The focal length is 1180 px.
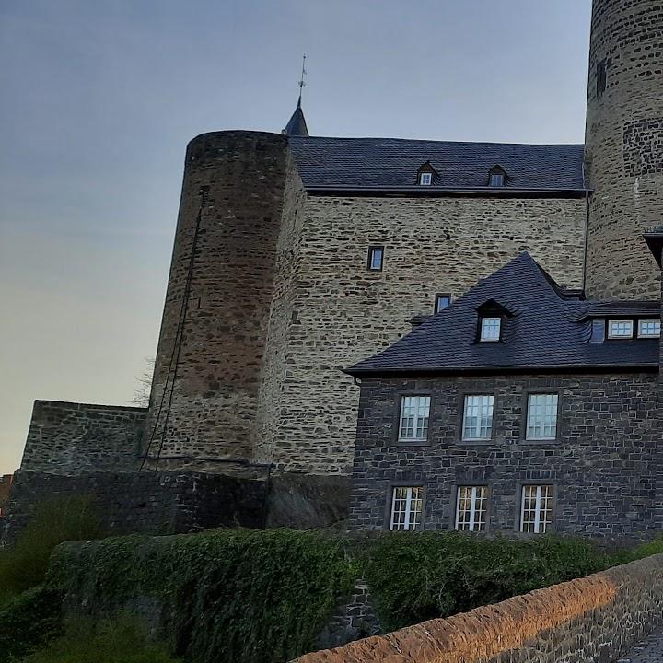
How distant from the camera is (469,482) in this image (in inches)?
822

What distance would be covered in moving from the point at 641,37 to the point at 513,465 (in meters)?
13.1

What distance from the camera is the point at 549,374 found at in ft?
69.3

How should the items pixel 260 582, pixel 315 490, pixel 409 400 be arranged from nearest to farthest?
pixel 260 582
pixel 409 400
pixel 315 490

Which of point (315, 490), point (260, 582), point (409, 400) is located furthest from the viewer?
point (315, 490)

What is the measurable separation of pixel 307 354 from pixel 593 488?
10875mm

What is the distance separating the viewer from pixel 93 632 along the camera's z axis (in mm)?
20203

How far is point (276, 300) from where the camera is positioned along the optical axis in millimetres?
31531

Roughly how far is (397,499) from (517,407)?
8.97ft

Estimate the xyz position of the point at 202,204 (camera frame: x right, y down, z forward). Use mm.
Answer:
(-3620, -3543, 32906)

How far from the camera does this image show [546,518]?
2019 centimetres

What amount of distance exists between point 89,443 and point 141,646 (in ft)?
44.7

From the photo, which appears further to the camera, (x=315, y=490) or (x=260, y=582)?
(x=315, y=490)

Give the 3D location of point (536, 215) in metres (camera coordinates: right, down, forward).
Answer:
(5.13, -2.92, 29.47)

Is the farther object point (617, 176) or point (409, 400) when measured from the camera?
point (617, 176)

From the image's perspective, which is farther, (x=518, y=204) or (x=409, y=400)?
(x=518, y=204)

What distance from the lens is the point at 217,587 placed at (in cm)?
1880

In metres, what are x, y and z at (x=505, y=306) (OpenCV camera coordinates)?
(3.44, -0.50, 23.19)

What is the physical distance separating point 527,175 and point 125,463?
1306 centimetres

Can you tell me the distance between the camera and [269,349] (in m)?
31.2

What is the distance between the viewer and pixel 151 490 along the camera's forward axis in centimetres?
2502

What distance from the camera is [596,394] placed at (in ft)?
67.7

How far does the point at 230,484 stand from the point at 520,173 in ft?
37.4
